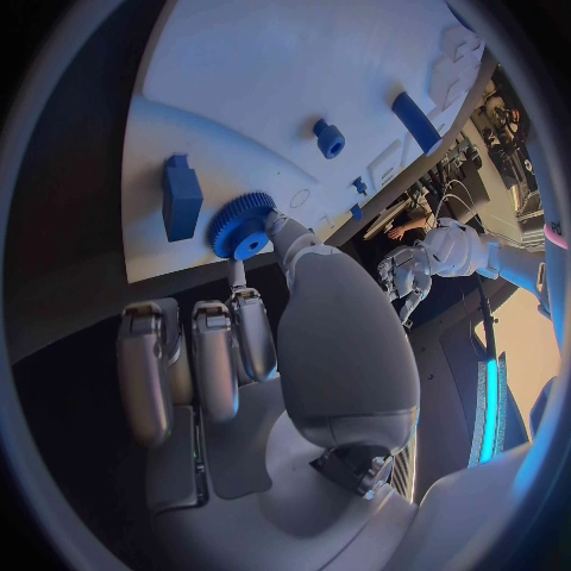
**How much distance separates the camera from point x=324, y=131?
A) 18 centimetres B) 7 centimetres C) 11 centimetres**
B) 7 centimetres

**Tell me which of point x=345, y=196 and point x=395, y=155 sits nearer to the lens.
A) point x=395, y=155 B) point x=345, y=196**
A) point x=395, y=155

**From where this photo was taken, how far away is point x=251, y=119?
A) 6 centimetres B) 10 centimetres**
A) 6 centimetres

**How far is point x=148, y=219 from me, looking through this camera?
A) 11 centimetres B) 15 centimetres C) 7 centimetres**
C) 7 centimetres

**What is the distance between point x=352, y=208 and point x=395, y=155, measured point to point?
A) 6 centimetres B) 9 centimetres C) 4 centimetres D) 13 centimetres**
D) 13 centimetres

